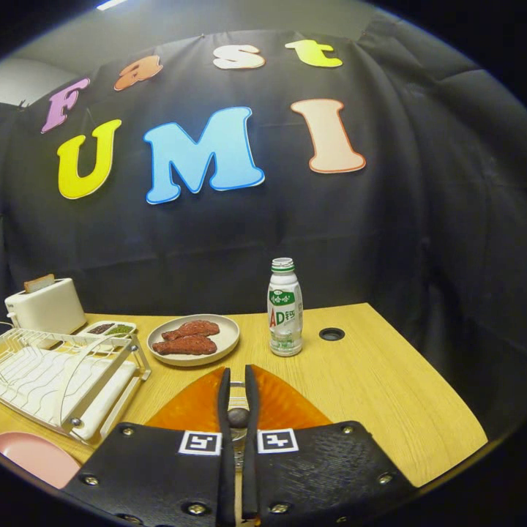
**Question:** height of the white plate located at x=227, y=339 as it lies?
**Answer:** 34 millimetres

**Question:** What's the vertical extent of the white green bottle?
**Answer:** 198 millimetres

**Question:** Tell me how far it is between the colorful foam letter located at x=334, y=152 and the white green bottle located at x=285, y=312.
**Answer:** 517 millimetres

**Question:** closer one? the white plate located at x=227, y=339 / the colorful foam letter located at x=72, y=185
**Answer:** the white plate

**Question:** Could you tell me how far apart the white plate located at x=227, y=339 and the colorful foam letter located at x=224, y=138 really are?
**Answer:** 602 millimetres

